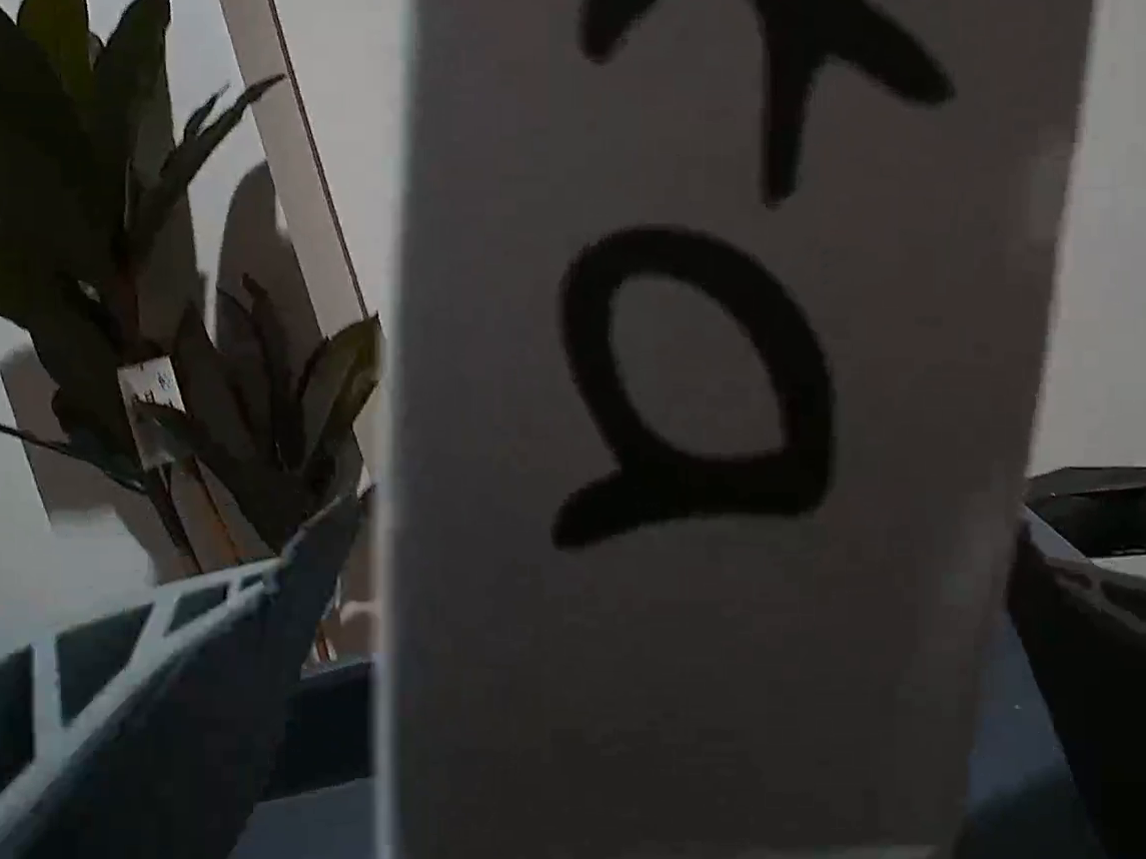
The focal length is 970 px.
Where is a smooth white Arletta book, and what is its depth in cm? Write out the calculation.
Location: (740, 136)
Edges: (393, 265), (1051, 298)
Size in the image = √((1051 - 393)² + (298 - 265)²) = 659 px
Real size ≈ 3.9 cm
Depth = focal length × real size / size in the image = 970 × 3.9 / 659 = 5.7 cm
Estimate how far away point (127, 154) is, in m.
1.146
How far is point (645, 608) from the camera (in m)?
0.059
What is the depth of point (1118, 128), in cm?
129.9
